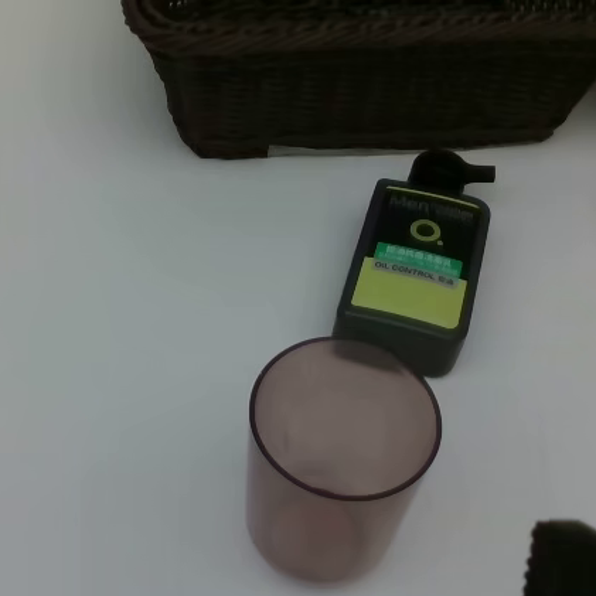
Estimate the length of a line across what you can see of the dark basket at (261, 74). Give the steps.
Actual span ≈ 24.6 cm
Opposite edges: (163, 79), (593, 79)
Span in the image = 593 - 163 = 430 px
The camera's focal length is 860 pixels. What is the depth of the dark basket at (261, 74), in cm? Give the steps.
Depth = focal length * actual span / span in the image = 860 * 24.6 / 430 = 49.2 cm
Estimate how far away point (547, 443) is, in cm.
42.2
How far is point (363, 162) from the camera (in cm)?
53.8
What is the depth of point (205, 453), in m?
0.415
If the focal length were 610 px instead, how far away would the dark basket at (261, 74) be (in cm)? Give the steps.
Depth = focal length * actual span / span in the image = 610 * 24.6 / 430 = 34.9 cm
